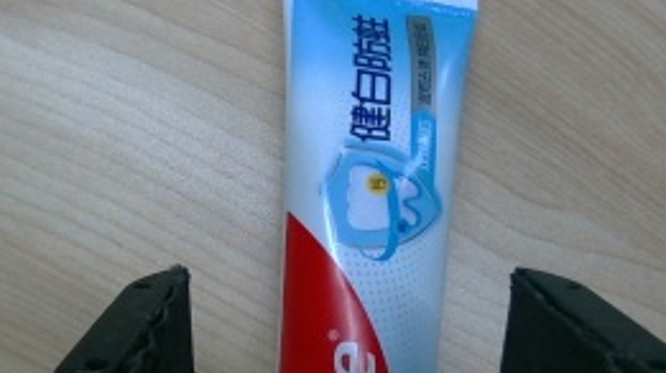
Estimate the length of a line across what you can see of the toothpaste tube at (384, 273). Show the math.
True span ≈ 4.0 cm
Opposite edges: (284, 270), (445, 275)
Span in pixels = √((445 − 284)² + (275 − 270)²) = 161 px
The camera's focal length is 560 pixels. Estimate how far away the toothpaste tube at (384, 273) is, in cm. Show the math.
Distance from the camera = focal length × true span ÷ span in pixels = 560 × 4.0 ÷ 161 = 13.9 cm
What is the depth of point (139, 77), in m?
0.160
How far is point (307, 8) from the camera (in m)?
0.150
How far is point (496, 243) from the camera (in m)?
0.161
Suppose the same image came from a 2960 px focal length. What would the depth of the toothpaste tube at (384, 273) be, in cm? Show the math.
Distance from the camera = focal length × true span ÷ span in pixels = 2960 × 4.0 ÷ 161 = 73.5 cm
